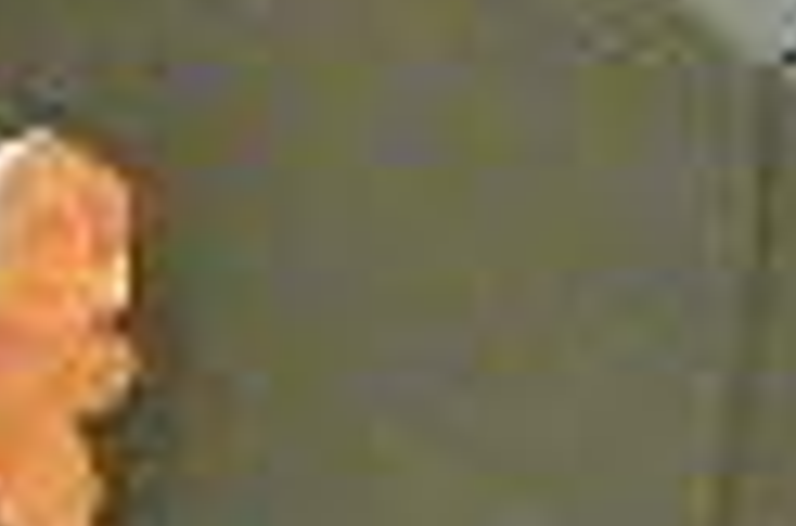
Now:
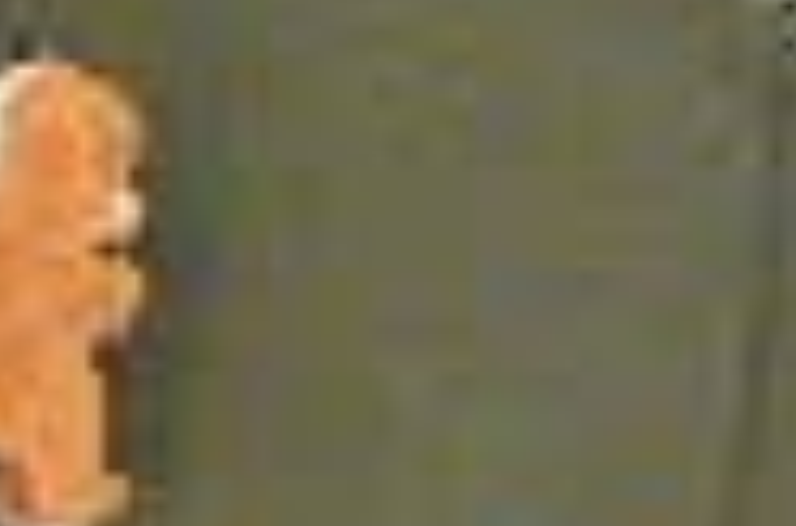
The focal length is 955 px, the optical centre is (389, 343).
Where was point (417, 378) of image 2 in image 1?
[404, 441]
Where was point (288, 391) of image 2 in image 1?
[278, 455]
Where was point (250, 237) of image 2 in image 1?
[243, 298]
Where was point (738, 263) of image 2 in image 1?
[724, 321]
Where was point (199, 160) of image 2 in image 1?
[191, 226]
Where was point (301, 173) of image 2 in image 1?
[292, 239]
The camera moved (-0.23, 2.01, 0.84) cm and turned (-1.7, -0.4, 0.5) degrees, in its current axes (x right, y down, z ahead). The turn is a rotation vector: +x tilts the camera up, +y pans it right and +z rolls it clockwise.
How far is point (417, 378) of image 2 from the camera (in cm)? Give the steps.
Same point in image 1: (404, 441)
Lens distortion: small
Without the rotation = (404, 441) rotated by (1.7, 0.4, -0.5) degrees = (411, 412)
Shift in y = 412 - 378 = 34 px
Pixels from centre = 412 - 343 = 69 px
Depth = (focal length * move down - pixels from centre * move ahead) / shift = (955 * 2.01 - 69 * 0.84) / 34 = (1919.55 - 57.96) / 34 = 1861.59 / 34 = 54.8 cm
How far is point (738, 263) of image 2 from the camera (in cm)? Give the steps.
Same point in image 1: (724, 321)
Lens distortion: too large to triangulate
Depth ~ 67.4 cm
